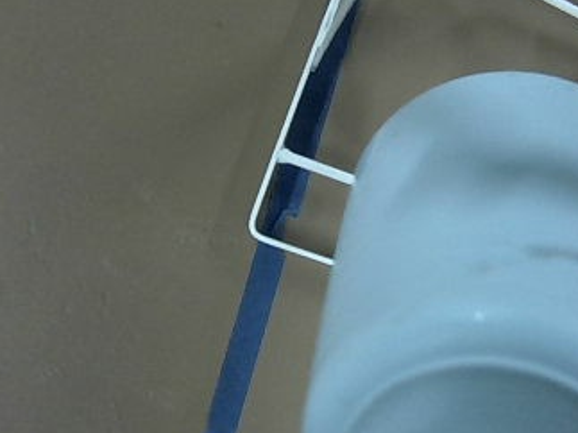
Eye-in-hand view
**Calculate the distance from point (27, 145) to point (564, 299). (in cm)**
Close to 19.5 cm.

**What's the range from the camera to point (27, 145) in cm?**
26.3 cm, roughly.

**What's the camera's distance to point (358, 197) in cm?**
Around 16.4 cm.

